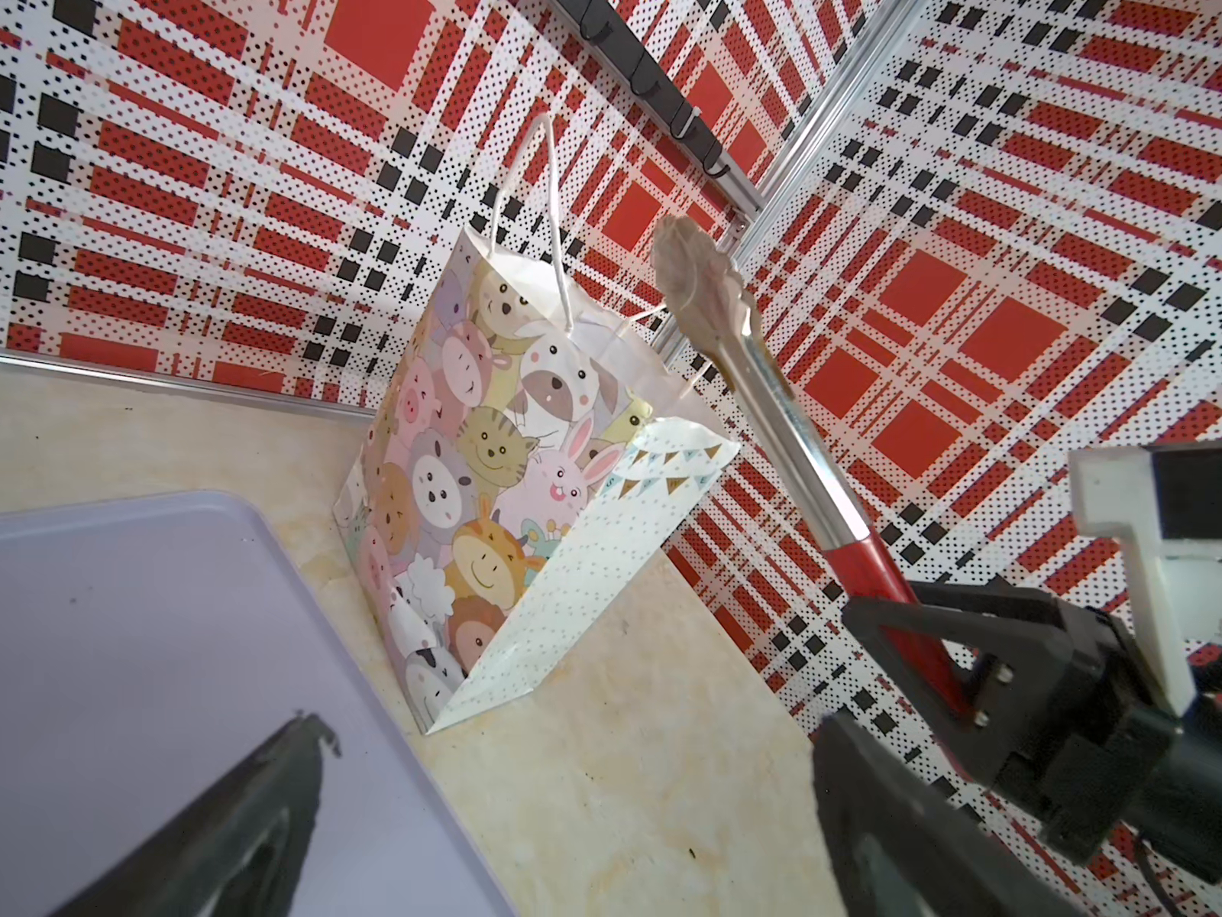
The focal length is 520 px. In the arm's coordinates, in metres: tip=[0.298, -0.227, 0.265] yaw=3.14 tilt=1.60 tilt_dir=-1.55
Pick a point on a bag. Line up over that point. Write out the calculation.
Bag: at (514, 494)
Spot straight below the gripper: below the picture
Offset right in the picture ≈ 0.010 m
Offset up in the picture ≈ 0.211 m
Picture right, in the arm's axes = (cos(yaw), sin(yaw)) = (cos(3.14), sin(3.14)) = (-1.000, 0.002)
Picture up, in the arm's axes = (-sin(yaw), cos(yaw)) = (-0.002, -1.000)
Move = offset right × picture right + offset up × picture up = 0.010 × (-1.000, 0.002) + 0.211 × (-0.002, -1.000) = (-0.010, -0.211) m
New position = tip + move = (0.298, -0.227) + (-0.010, -0.211) = (0.288, -0.438) m
Distance to move = √((-0.010)² + (-0.211)²) = 0.211 m
Lined up before the move (within 0.02 m)? 0.211 ≥ 0.02, so no
